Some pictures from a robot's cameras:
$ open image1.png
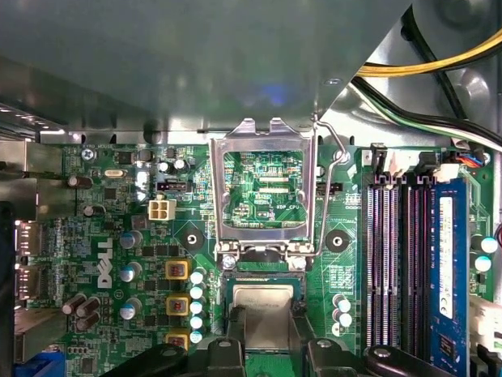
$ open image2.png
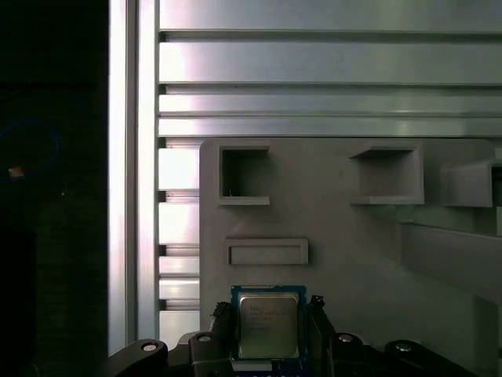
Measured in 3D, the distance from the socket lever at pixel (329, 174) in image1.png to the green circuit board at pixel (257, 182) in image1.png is 37 mm.
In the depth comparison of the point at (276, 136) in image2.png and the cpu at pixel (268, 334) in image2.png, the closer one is the cpu at pixel (268, 334) in image2.png.
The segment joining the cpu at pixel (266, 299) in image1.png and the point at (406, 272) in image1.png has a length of 71 mm.
